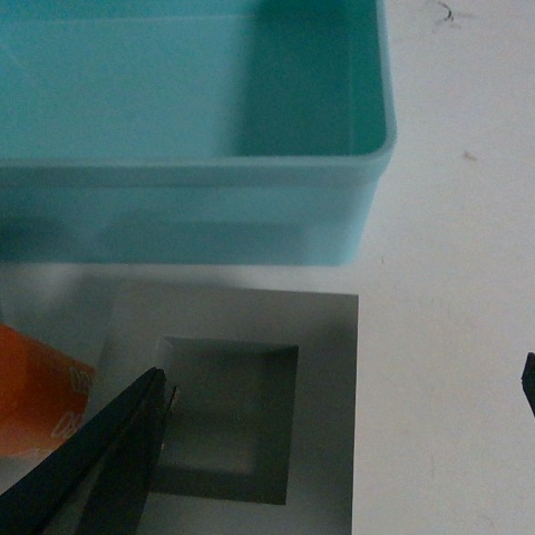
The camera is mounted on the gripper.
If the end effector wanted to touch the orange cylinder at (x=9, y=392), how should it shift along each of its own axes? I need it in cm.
left: 10.7 centimeters, down: 4.4 centimeters and forward: 3.6 centimeters
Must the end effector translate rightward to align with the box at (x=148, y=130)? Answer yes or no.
no
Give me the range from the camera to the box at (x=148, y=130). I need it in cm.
30.3 centimeters
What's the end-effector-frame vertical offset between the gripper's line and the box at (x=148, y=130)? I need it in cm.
up: 0.2 centimeters
